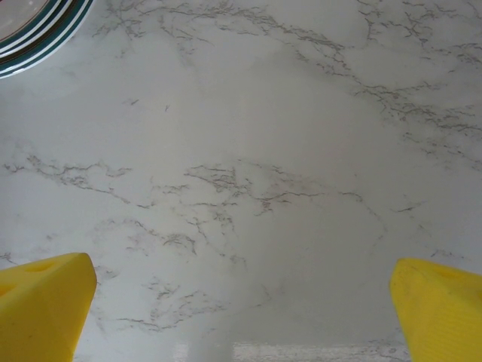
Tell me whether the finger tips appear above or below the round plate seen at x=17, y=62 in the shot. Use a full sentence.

In the shot, the finger tips are below the round plate seen at x=17, y=62.

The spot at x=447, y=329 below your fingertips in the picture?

Yes.

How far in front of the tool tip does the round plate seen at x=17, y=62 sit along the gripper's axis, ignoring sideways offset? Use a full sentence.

Along the tool axis, the round plate seen at x=17, y=62 sits beyond the tool tip by 13.3 cm.

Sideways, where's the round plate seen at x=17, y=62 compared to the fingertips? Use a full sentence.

Lining my fingers up with the round plate seen at x=17, y=62 takes a sideways move of 14.9 cm left.

